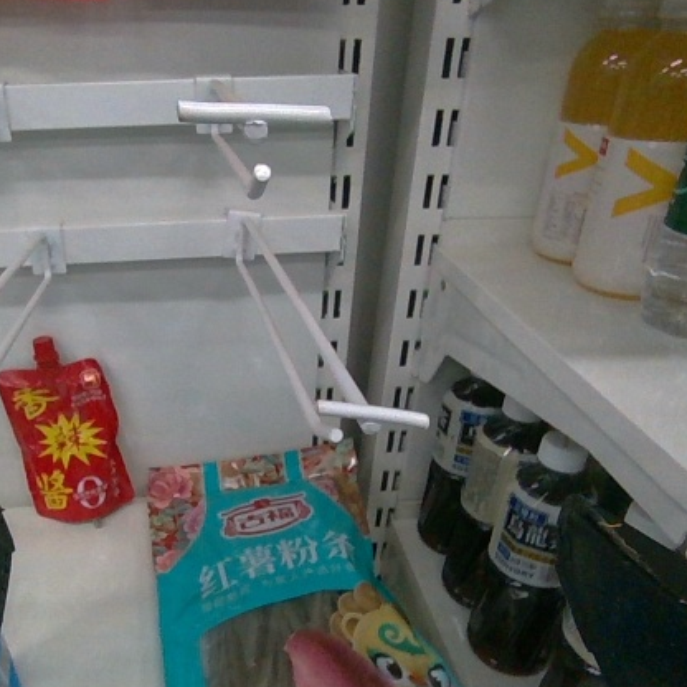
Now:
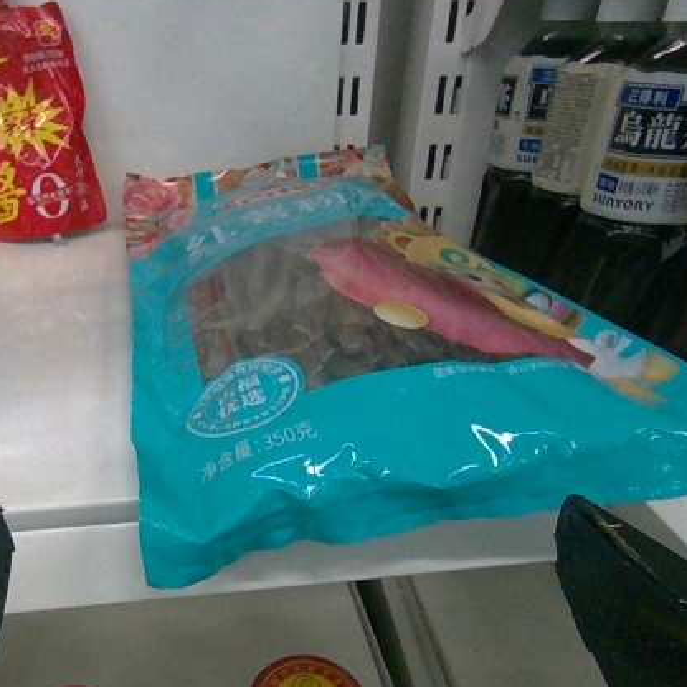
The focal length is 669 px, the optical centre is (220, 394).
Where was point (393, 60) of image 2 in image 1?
[361, 364]
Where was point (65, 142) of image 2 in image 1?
[103, 453]
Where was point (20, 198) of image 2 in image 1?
[68, 495]
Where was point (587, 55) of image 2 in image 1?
[495, 434]
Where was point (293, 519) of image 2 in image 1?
out of view
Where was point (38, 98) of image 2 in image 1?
[82, 420]
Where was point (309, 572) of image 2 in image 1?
out of view
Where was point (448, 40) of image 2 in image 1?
[402, 365]
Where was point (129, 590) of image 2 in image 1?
out of view
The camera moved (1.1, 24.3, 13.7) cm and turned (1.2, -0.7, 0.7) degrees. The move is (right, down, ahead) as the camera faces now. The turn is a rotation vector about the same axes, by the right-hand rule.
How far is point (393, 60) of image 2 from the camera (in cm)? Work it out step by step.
Same point in image 1: (361, 364)
Lens distortion: small
Without the rotation = (361, 364) rotated by (-1.2, 0.7, -0.7) degrees = (369, 376)
Disparity in y = 376 - 60 = 316 px
Pixels from centre = 376 - 394 = -18 px
Depth = (focal length * move down - pixels from centre * move ahead) / disparity = (669 * 24.3 - (-18) * 13.7) / 316 = (16256.7 - (-246.6)) / 316 = 16503.3 / 316 = 52.2 cm
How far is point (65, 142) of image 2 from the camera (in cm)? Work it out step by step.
Same point in image 1: (103, 453)
Lens distortion: small
Without the rotation = (103, 453) rotated by (-1.2, 0.7, -0.7) degrees = (112, 468)
Disparity in y = 468 - 142 = 326 px
Pixels from centre = 468 - 394 = 74 px
Depth = (focal length * move down - pixels from centre * move ahead) / disparity = (669 * 24.3 - 74 * 13.7) / 326 = (16256.7 - 1013.8) / 326 = 15242.9 / 326 = 46.8 cm
